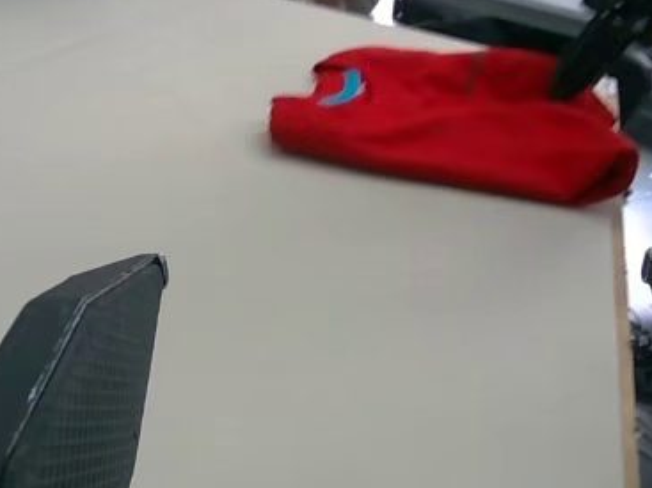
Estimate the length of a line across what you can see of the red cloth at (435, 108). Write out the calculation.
Actual size ≈ 20.9 cm
Edges: (315, 88), (632, 143)
Size in the image = √((632 - 315)² + (143 - 88)²) = 322 px
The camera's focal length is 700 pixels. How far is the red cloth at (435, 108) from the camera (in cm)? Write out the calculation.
Distance = focal length × actual size / size in the image = 700 × 20.9 / 322 = 45.4 cm
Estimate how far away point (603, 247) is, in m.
0.375
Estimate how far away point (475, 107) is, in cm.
46.8
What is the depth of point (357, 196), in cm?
37.2
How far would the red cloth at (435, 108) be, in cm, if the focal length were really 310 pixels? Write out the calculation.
Distance = focal length × actual size / size in the image = 310 × 20.9 / 322 = 20.1 cm
